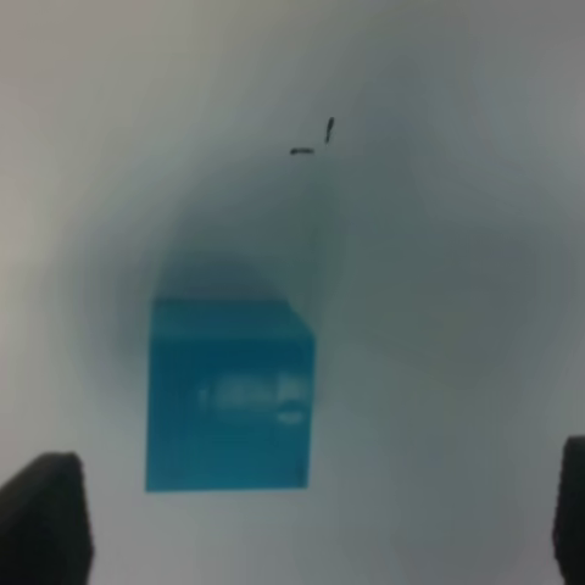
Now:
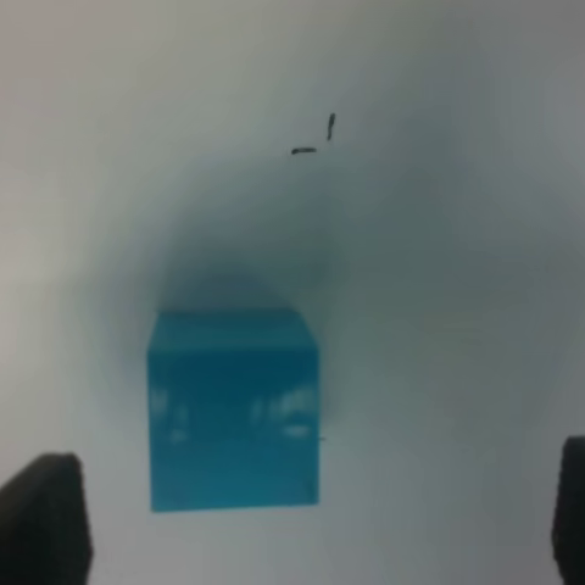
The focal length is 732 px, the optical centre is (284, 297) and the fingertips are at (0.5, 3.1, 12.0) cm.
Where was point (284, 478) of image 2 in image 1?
[276, 463]
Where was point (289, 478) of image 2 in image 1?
[281, 463]
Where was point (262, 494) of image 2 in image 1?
[254, 477]
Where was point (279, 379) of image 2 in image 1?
[275, 368]
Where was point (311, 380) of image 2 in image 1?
[306, 370]
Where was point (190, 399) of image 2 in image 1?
[187, 385]
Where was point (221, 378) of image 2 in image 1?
[219, 366]
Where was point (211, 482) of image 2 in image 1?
[205, 465]
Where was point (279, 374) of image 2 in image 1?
[276, 364]
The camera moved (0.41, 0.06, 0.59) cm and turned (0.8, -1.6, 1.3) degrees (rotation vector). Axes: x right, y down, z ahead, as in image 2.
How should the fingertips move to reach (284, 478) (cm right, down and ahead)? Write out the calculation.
Match in image 1: (276, 463)
Lens distortion: small
With the camera's turn undone = (276, 463) rotated by (-0.8, 1.6, -1.3) degrees = (300, 474)
Shift in x = 300 - 284 = 16 px
Pixels from centre = 300 - 284 = 16 px
Depth = (focal length · move right - pixels from centre · move ahead) / shift = (732 · 0.41 - 16 · 0.59) / 16 = (300.12 - 9.44) / 16 = 290.68 / 16 = 18.2 cm
Right of the camera = (x - centre x) · depth / focal length = (284 - 284) · 18.2 / 732 = 0.0 cm
Down from the camera = (y - centre y) · depth / focal length = (478 - 297) · 18.2 / 732 = 4.5 cm
Offset = (right, down, depth) - fingertips = (0.0, 4.5, 18.2) - (0.5, 3.1, 12.0) = (-0.5, 1.4, 6.2) cm
Between the fingers? no
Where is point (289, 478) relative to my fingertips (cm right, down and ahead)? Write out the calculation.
Match in image 1: (281, 463)
Lens distortion: small
With the camera's turn undone = (281, 463) rotated by (-0.8, 1.6, -1.3) degrees = (305, 474)
Shift in x = 305 - 289 = 16 px
Pixels from centre = 305 - 284 = 21 px
Depth = (focal length · move right - pixels from centre · move ahead) / shift = (732 · 0.41 - 21 · 0.59) / 16 = (300.12 - 12.39) / 16 = 287.73 / 16 = 18.0 cm
Right of the camera = (x - centre x) · depth / focal length = (289 - 284) · 18.0 / 732 = 0.1 cm
Down from the camera = (y - centre y) · depth / focal length = (478 - 297) · 18.0 / 732 = 4.5 cm
Offset = (right, down, depth) - fingertips = (0.1, 4.5, 18.0) - (0.5, 3.1, 12.0) = (-0.4, 1.4, 6.0) cm
Between the fingers? no
